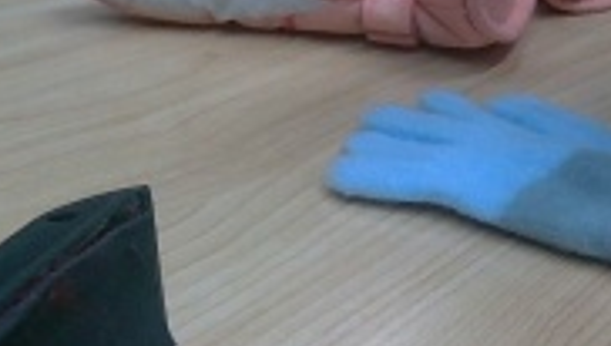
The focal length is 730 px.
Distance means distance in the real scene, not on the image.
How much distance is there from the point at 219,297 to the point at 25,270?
4.85 inches

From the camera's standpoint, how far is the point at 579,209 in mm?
198

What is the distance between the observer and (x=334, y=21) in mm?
324

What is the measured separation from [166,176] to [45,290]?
0.174 meters

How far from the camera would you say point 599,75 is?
300mm

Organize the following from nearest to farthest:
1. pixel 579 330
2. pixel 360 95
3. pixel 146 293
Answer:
pixel 146 293, pixel 579 330, pixel 360 95

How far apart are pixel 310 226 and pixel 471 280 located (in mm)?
51

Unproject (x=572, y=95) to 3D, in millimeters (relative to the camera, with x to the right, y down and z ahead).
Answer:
(109, -32, 285)

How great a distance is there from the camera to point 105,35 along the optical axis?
1.146 feet

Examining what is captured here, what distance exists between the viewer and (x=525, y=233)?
0.204 m

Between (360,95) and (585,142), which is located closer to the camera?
(585,142)

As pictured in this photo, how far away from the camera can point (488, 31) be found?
0.957 feet

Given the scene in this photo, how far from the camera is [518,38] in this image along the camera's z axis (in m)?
0.334

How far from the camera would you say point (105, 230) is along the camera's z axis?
8.3 cm

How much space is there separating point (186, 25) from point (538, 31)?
0.546ft

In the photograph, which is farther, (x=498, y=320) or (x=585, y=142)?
(x=585, y=142)

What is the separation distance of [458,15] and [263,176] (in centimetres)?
11.0

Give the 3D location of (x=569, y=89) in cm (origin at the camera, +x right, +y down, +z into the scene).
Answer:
(10.9, -3.5, 28.9)

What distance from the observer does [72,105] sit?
0.291 m

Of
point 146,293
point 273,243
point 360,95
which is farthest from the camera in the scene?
point 360,95

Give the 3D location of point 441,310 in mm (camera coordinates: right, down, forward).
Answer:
(35, 36, 185)

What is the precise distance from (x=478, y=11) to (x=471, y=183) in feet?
0.319
